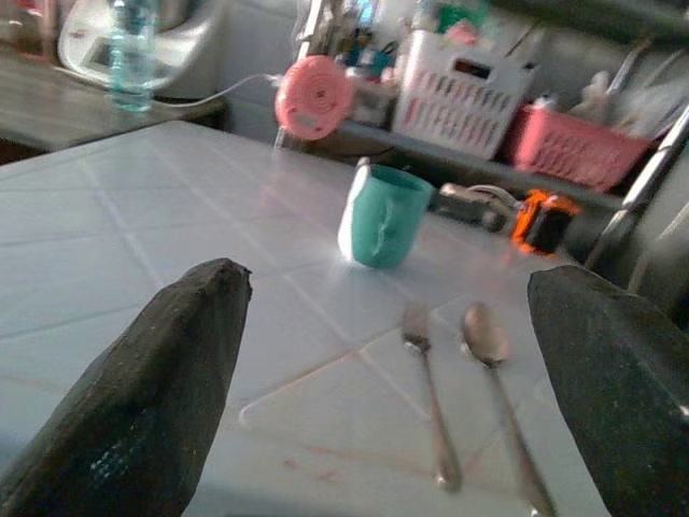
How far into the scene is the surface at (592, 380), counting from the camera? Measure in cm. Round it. Somewhere near 8 cm.
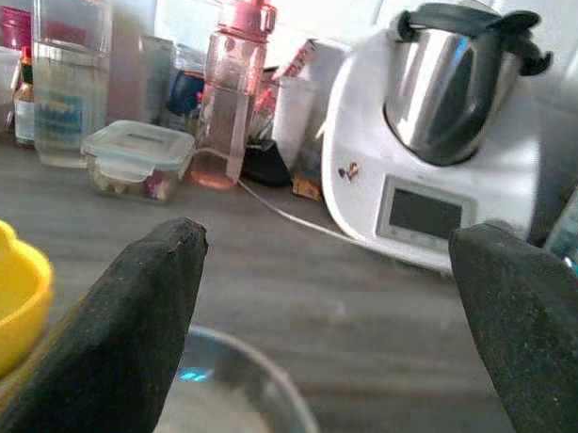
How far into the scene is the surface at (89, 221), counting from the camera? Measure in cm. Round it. Somewhere near 39 cm.
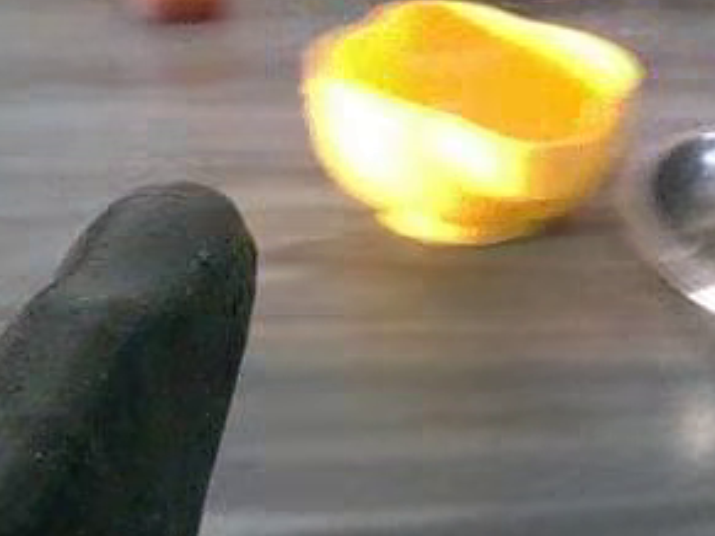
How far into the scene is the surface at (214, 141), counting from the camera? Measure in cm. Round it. Somewhere near 40 cm.
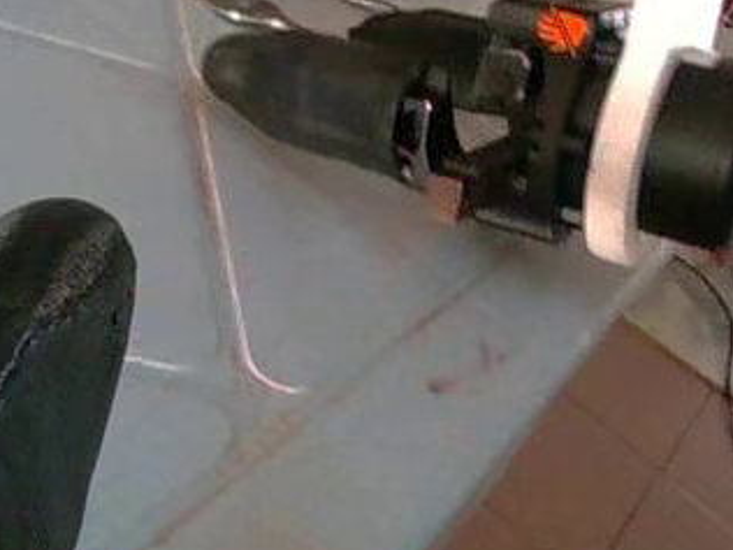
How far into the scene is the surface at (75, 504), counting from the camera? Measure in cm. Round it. Somewhere near 9 cm.
